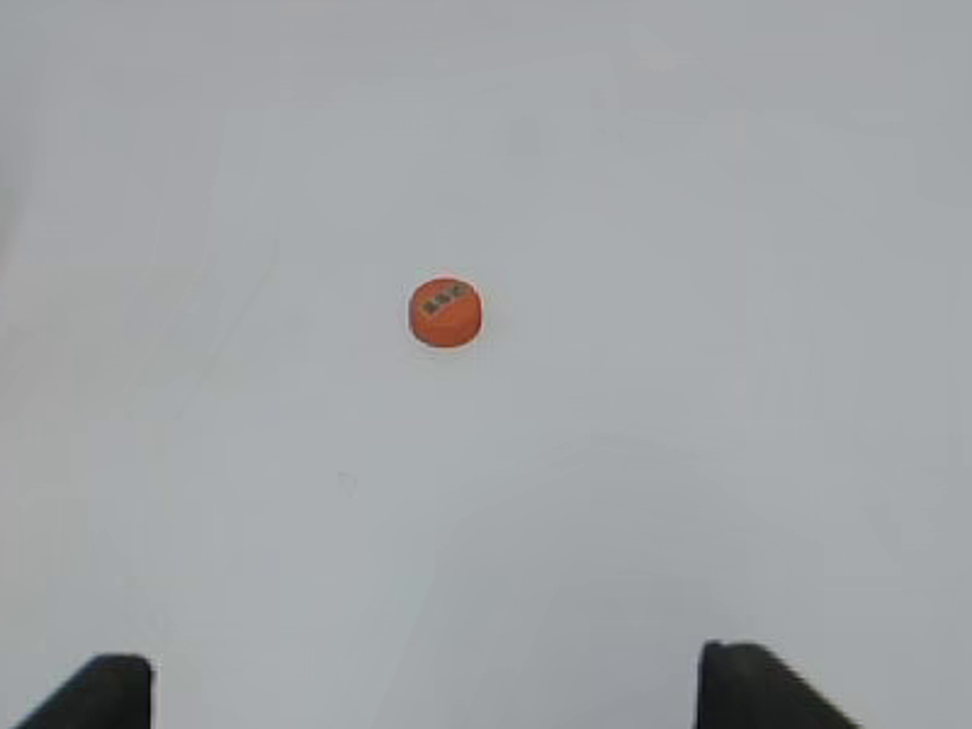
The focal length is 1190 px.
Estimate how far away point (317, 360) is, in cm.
45.8
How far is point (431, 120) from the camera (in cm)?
54.0
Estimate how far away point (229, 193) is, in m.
0.511
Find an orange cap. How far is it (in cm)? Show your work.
Pixel: (448, 307)
Endpoints: (412, 317), (480, 308)
Size in the image = sqrt((480 - 412)**2 + (317 - 308)**2) = 69 px
Actual size ~ 2.6 cm
Distance = focal length * actual size / size in the image = 1190 * 2.6 / 69 = 44.8 cm
